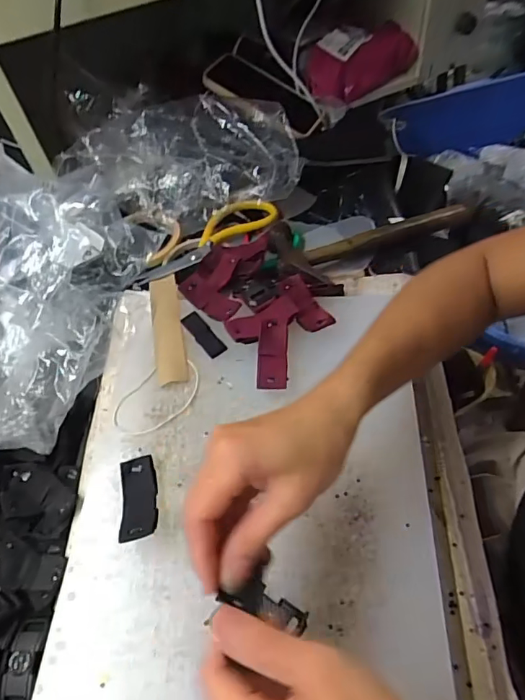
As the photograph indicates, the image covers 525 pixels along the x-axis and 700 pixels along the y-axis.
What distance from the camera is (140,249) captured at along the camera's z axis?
577mm

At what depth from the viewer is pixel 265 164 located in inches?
22.67

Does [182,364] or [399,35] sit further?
[399,35]

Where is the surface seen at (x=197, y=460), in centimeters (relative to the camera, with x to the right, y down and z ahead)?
(-5.2, 8.8, 39.3)

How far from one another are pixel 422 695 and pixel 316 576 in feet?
0.29

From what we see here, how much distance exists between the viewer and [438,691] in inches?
11.98

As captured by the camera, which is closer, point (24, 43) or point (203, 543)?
point (203, 543)

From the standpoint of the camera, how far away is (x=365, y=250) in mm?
549

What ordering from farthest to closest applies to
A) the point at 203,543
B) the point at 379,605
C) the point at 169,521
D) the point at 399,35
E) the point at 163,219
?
the point at 399,35, the point at 163,219, the point at 169,521, the point at 379,605, the point at 203,543

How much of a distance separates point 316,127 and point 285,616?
23.16 inches

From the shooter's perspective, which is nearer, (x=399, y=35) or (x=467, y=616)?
(x=467, y=616)

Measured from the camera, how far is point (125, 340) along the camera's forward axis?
45.5cm

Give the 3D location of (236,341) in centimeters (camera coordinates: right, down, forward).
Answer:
(-2.3, -0.7, 44.0)

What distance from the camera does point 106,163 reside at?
60.1 centimetres

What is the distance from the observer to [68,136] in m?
0.57

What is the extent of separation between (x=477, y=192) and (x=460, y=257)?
1.692 ft

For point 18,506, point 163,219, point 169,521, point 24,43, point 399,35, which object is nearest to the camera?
point 169,521

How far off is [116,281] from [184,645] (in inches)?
14.65

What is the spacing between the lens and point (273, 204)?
1.970 ft

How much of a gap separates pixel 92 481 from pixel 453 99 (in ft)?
2.94

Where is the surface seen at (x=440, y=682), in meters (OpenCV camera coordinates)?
(0.111, 0.207, 0.308)

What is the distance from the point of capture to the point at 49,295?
491 mm

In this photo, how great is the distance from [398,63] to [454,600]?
708 mm
